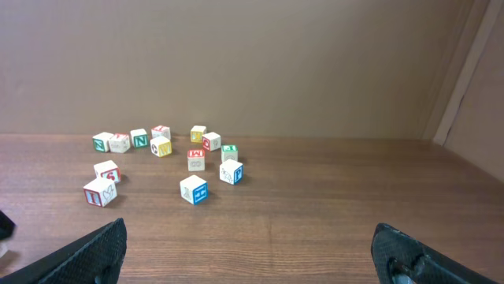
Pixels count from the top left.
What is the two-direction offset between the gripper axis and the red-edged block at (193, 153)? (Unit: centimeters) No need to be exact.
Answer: You'd move 11 centimeters left and 15 centimeters down.
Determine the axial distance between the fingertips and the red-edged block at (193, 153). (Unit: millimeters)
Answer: 358 millimeters along the approach axis.
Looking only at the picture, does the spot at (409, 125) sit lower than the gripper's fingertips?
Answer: No.
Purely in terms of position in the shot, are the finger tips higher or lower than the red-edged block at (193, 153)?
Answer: In the shot, the finger tips appear lower than the red-edged block at (193, 153).
